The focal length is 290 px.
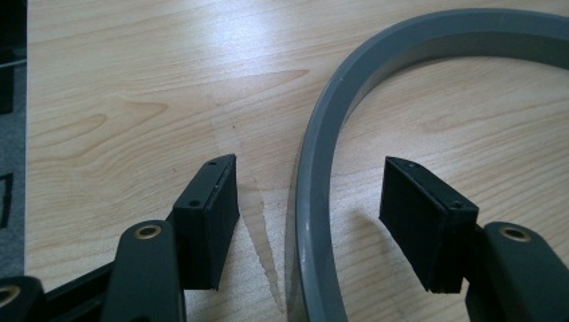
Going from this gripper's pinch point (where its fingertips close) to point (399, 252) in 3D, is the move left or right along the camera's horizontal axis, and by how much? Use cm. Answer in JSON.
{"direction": "right", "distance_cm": 3.3}

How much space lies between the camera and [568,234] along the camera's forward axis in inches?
4.54

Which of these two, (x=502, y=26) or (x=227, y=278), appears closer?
(x=227, y=278)

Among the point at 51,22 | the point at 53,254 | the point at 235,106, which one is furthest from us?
the point at 51,22

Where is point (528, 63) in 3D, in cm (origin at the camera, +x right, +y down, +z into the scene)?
(14.5, -5.8, 17.1)

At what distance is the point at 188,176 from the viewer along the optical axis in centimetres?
11.5

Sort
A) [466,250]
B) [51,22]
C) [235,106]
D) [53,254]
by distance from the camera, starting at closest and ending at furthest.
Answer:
[466,250] → [53,254] → [235,106] → [51,22]

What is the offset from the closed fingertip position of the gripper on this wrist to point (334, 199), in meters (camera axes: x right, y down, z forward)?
(0.011, 0.008, 0.002)

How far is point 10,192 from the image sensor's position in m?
0.779

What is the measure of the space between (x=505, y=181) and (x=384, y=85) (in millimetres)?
70

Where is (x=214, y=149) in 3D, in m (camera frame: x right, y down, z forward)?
(-0.029, -0.005, 0.122)

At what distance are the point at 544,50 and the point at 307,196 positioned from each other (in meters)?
0.181

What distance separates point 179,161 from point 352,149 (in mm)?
74

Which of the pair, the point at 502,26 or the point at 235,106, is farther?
the point at 502,26

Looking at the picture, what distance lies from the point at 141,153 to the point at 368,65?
0.106 meters

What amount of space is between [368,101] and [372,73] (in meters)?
0.015

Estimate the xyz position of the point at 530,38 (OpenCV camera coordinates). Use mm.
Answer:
(138, -69, 162)

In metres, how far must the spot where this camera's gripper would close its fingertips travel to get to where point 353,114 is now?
0.046

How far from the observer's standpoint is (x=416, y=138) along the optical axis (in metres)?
0.134

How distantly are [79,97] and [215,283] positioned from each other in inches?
4.45

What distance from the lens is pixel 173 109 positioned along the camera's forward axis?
131 mm

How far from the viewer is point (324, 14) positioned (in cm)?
18.1

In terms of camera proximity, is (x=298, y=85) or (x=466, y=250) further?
(x=298, y=85)

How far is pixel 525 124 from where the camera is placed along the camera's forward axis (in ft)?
0.476

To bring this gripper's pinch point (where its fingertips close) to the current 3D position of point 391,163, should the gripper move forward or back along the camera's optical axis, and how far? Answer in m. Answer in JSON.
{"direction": "back", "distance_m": 0.024}

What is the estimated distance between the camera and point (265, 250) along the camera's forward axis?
0.338 ft

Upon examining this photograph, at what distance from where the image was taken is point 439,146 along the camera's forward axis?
133mm
